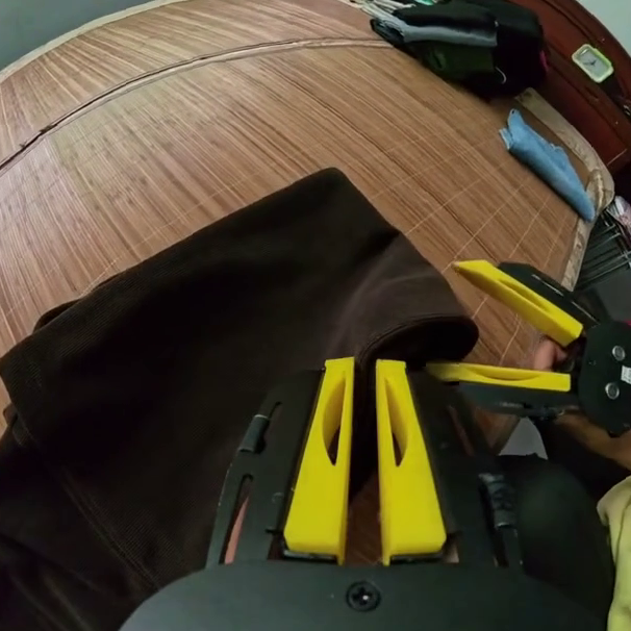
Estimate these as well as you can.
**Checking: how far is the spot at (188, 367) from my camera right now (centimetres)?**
23.1 cm.

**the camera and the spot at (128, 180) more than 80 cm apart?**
No.

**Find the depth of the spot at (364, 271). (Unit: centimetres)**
29.6 cm.

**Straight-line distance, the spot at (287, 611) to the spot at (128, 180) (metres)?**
0.428 m.

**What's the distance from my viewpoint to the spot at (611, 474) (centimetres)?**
26.9 cm.

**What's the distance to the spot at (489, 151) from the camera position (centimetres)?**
58.4 cm.

